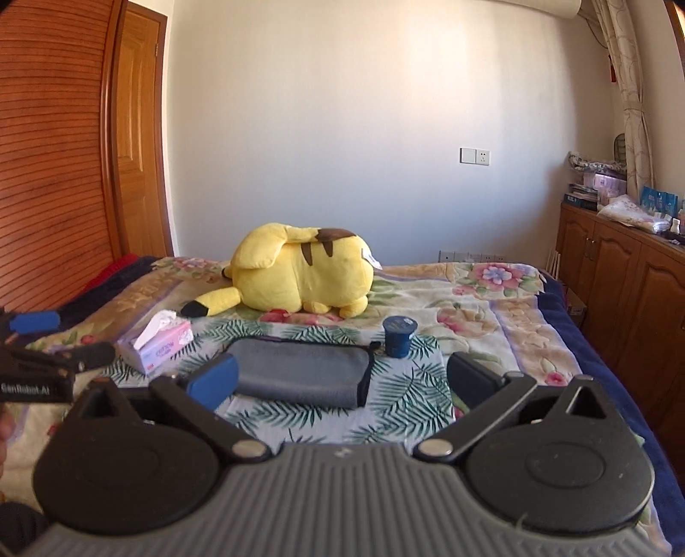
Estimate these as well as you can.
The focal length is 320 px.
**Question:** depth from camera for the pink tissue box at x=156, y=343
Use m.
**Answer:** That's 0.530m.

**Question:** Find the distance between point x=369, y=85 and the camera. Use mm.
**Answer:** It's 1449mm away.

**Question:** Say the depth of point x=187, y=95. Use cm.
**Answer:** 157.1cm, roughly.

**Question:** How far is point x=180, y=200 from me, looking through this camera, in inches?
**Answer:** I'd estimate 72.8in.

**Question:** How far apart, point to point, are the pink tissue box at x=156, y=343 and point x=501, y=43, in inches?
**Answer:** The distance is about 79.3in.

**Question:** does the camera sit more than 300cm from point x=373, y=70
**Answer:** no

